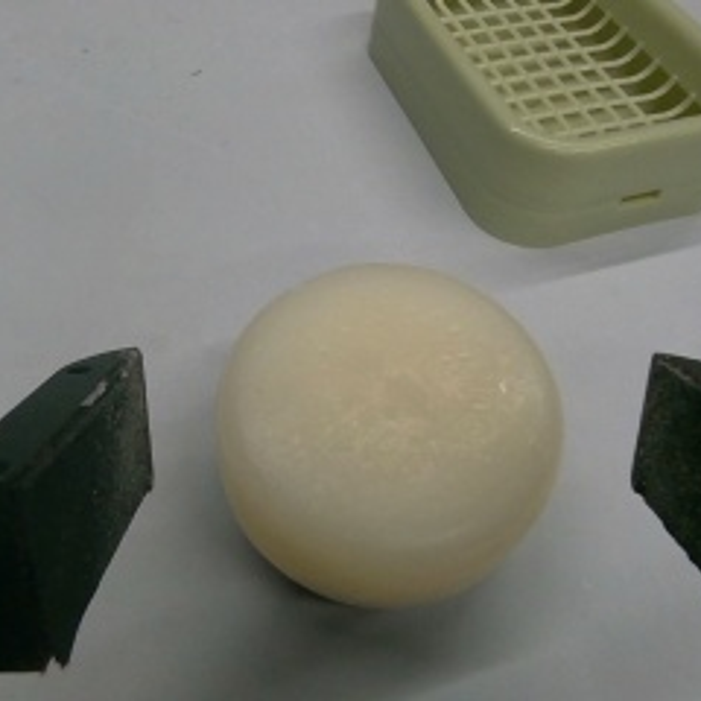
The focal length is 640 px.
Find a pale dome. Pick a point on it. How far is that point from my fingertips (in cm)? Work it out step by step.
Where the fingertips would meet: at (384, 393), depth ≈ 11.4 cm
Pale dome: at (387, 433), depth ≈ 10.9 cm
Ahead = object depth - fingertip depth = 10.9 - 11.4 = -0.5 cm
Right of the fingertips ≈ 0.0 cm
Down from the fingertips ≈ 0.7 cm
Total distance = √(ahead² + right² + down²) = √((-0.5)² + 0.0² + 0.7²) = 0.9 cm
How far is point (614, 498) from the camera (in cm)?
14.4
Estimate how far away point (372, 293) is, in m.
0.125
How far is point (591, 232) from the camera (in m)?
0.187
